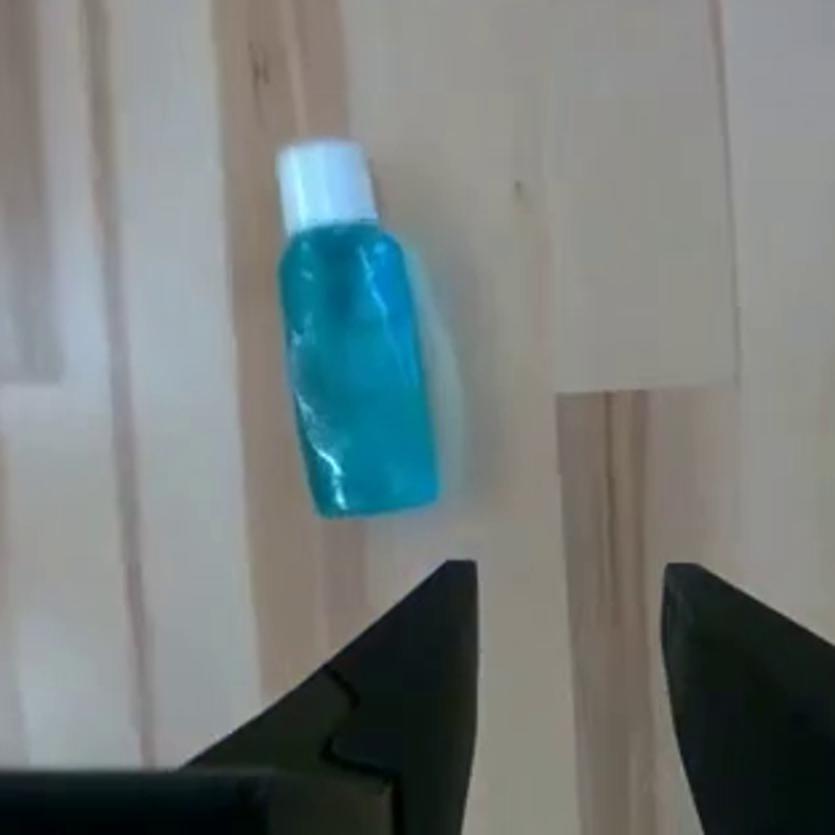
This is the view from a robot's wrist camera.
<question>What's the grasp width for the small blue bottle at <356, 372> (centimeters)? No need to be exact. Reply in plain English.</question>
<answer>To grasp the small blue bottle at <356, 372>, the gripper must open about 3 cm.</answer>
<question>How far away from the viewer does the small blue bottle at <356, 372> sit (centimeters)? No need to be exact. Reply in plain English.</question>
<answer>Along the camera's viewing axis, the small blue bottle at <356, 372> is 21 cm out.</answer>
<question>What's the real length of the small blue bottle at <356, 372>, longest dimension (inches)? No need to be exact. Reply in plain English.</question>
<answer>Measured along its longest side, the small blue bottle at <356, 372> is about 4 in.</answer>
